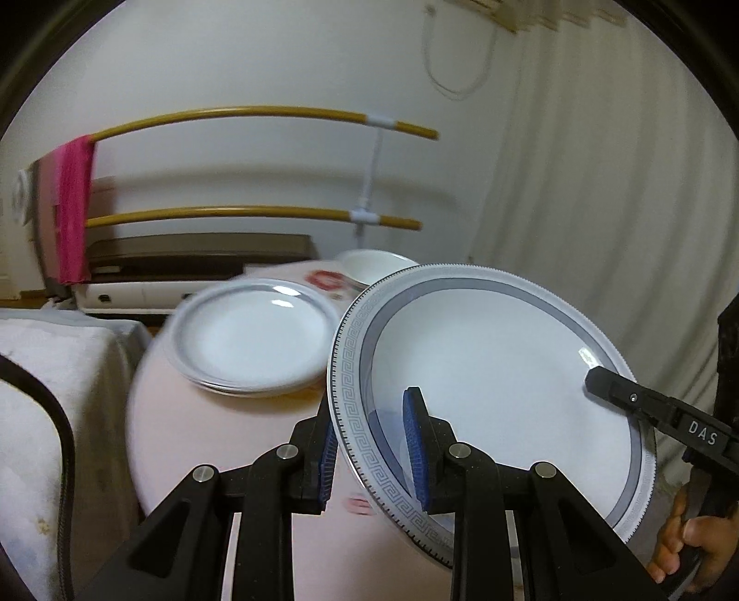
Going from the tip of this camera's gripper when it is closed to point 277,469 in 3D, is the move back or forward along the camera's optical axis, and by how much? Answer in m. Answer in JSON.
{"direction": "back", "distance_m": 0.064}

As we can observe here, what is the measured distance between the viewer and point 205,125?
1040 mm

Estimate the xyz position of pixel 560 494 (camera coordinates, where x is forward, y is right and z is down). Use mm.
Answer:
(52, 49, 44)

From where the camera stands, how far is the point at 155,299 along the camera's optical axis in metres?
1.18

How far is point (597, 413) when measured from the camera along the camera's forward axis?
135mm

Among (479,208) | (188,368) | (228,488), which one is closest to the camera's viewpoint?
(228,488)

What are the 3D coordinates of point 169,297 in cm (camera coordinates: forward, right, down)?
(119.4, -102.6, -13.7)

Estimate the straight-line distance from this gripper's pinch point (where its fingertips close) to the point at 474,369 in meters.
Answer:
0.06

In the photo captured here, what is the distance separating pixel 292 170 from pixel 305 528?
1.53 metres

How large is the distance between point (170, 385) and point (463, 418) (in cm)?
27.7

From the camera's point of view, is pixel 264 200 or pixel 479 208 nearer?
pixel 264 200

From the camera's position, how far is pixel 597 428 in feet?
0.42

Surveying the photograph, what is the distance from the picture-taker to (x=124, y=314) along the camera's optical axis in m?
1.17

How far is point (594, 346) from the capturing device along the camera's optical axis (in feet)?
0.53

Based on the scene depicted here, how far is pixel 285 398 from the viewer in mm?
271

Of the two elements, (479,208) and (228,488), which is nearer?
(228,488)

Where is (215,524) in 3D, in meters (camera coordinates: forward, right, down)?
(0.049, -0.038, 0.048)

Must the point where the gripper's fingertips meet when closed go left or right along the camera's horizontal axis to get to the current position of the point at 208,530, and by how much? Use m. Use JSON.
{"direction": "left", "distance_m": 0.037}

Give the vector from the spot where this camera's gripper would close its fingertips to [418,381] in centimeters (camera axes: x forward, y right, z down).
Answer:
(0.5, 2.3, -0.7)

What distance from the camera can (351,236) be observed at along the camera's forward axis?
5.248 ft

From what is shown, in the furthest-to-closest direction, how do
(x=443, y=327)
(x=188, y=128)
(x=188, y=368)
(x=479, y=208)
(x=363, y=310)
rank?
1. (x=479, y=208)
2. (x=188, y=128)
3. (x=188, y=368)
4. (x=443, y=327)
5. (x=363, y=310)

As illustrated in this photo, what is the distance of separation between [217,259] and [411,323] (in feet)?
4.30

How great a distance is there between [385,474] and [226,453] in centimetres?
18.9

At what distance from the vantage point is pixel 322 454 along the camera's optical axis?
0.249 feet

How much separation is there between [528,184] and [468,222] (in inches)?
23.23

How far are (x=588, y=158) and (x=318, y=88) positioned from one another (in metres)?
1.29

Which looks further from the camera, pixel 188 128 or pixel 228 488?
pixel 188 128
